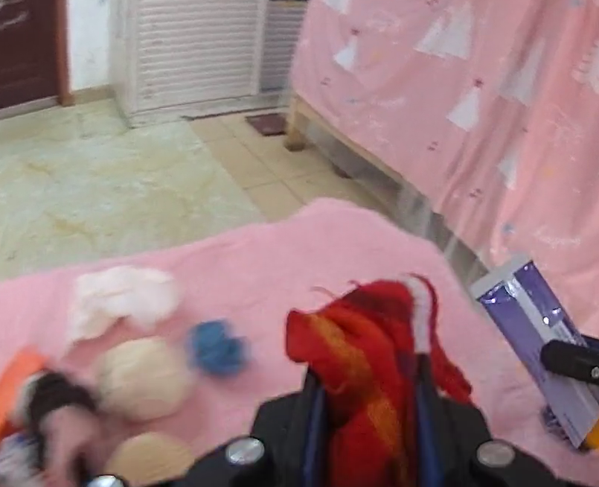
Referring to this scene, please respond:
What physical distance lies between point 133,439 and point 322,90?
1882 mm

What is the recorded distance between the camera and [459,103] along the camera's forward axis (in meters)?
1.39

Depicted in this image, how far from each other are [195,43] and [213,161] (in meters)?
0.73

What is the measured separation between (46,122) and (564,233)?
268.2 cm

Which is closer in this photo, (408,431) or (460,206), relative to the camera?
(408,431)

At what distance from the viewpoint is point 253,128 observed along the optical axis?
245.8 centimetres

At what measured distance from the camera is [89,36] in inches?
96.41

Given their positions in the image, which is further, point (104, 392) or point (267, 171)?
point (267, 171)

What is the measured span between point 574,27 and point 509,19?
0.23 metres

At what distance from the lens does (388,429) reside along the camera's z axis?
92 mm

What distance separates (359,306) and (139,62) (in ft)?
8.08

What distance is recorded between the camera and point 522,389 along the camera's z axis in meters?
0.29

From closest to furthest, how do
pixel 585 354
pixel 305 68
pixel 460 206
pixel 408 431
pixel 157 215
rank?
pixel 408 431
pixel 585 354
pixel 460 206
pixel 157 215
pixel 305 68

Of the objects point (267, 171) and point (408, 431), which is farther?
point (267, 171)

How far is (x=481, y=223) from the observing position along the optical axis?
52.34 inches

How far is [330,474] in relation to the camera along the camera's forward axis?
9.1 centimetres

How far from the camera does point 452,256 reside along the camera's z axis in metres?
1.46

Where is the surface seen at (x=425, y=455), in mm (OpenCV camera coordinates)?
(22, 40, 76)

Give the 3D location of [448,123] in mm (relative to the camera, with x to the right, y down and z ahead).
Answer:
(488, -407, 1439)

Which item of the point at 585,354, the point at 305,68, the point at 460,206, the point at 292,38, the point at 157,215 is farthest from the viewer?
the point at 292,38

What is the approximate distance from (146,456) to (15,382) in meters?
0.11

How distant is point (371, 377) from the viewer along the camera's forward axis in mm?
100

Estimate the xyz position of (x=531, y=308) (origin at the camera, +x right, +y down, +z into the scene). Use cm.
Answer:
(13.5, 3.8, 24.2)
